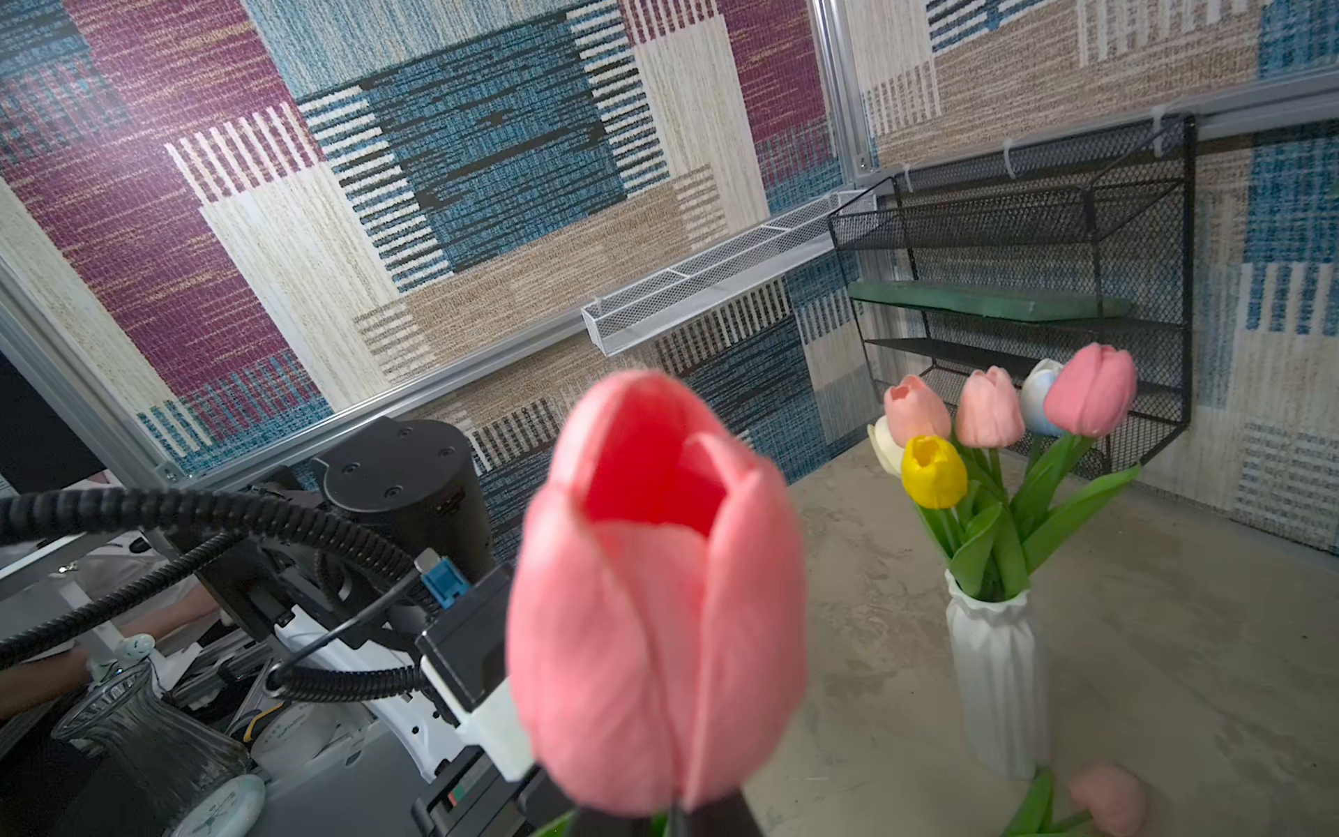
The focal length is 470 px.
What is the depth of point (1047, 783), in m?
0.369
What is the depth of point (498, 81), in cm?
58.1
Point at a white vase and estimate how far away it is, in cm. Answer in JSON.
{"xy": [992, 629], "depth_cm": 33.1}
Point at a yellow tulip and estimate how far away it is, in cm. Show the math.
Position in the image: (932, 463)
Endpoints: (934, 436), (934, 508)
Size in pixels = 508 − 436 = 72 px
True size ≈ 3.9 cm
Distance from the camera = focal length × true size / size in pixels = 470 × 3.9 / 72 = 25.5 cm
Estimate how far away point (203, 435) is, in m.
0.575
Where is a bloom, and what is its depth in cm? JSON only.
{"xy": [987, 408], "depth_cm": 27.7}
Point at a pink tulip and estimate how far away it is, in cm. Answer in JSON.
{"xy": [1090, 396], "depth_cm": 25.1}
